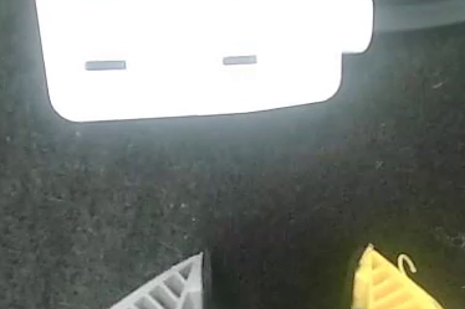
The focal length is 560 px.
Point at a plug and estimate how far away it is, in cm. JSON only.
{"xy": [168, 17], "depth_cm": 8.8}
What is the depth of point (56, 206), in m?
0.116
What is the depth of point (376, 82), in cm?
11.3
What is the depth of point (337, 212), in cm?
12.1
